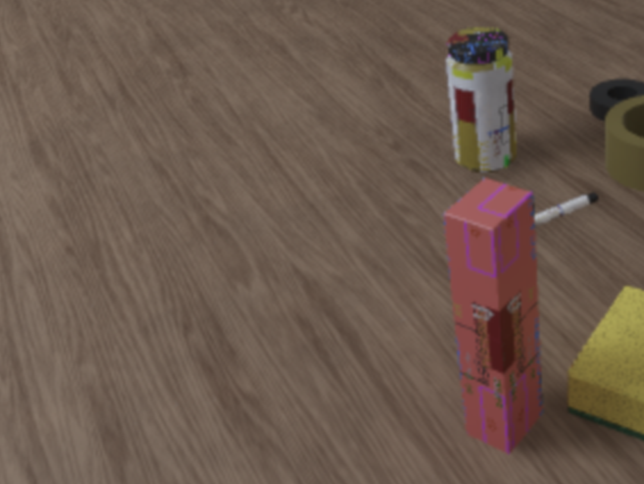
Would you say the surface at column 465, row 246 lies more than 70 centimeters from where the camera is? (yes/no) -> no
distance from camera to the surface at column 642, row 344? -> 62.7 centimeters
What depth does the camera see the jar seen at column 481, row 98 at? -> 85.3 centimeters
Give the depth of the box seen at column 497, row 310 relative to the camera. -> 55.1 centimeters
Camera-wise, the surface at column 378, row 280 or the surface at column 613, row 96, which is closer? -> the surface at column 378, row 280
Depth of the surface at column 538, row 57 from the viewer? -> 109.8 centimeters
